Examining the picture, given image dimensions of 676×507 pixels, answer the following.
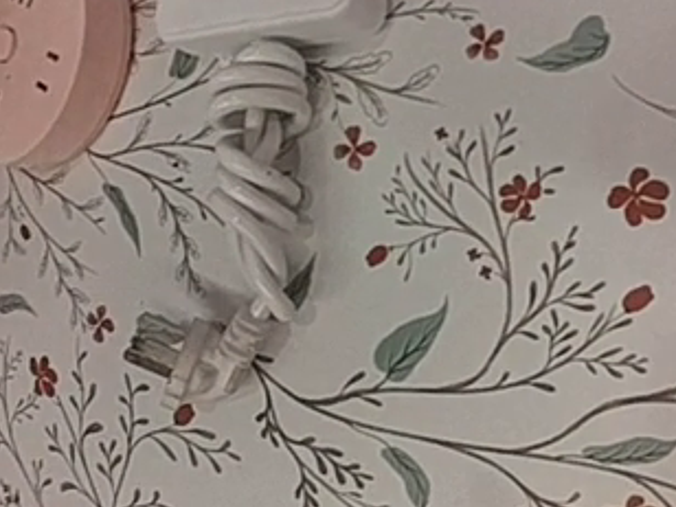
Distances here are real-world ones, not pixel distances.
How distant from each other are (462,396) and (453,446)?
0.017 meters

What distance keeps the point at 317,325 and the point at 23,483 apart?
182mm

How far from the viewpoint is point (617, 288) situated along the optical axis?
0.205 metres

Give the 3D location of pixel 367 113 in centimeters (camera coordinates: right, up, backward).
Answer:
(0.9, 4.6, -24.3)

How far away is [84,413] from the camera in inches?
11.92

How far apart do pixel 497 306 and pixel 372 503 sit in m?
0.079

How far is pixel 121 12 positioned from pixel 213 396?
0.508 ft

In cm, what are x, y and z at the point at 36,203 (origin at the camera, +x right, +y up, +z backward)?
(-13.6, 2.0, -31.9)

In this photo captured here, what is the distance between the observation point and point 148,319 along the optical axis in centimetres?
28.6

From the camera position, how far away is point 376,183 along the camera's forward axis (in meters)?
0.241

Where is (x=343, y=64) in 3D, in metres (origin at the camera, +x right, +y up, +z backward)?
(0.001, 0.063, -0.247)

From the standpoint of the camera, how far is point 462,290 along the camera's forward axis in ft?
0.745

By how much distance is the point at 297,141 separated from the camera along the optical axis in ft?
0.837

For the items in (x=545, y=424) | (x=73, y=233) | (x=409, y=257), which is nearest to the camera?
(x=545, y=424)

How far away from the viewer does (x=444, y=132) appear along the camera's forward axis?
230 mm

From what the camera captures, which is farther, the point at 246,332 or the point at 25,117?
the point at 25,117

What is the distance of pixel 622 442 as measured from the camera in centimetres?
20.3

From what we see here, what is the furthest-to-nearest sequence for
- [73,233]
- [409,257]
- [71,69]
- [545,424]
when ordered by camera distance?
[73,233]
[71,69]
[409,257]
[545,424]

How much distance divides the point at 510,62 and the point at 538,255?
0.197ft

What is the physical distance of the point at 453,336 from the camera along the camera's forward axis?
228 mm

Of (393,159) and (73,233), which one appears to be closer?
(393,159)

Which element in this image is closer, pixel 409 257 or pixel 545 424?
pixel 545 424

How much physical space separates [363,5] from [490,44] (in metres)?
0.042
